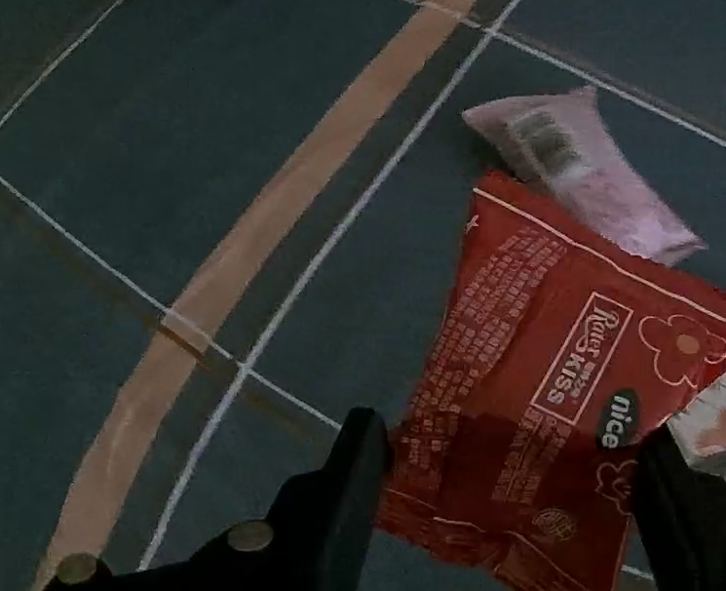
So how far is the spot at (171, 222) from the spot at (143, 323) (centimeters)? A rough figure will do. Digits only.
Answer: 5
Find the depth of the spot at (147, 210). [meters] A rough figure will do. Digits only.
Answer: 0.27
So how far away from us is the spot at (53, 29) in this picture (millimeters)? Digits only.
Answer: 341
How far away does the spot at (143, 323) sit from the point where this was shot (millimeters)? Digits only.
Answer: 252
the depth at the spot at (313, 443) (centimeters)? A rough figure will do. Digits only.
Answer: 23
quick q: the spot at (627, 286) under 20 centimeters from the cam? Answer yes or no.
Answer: yes
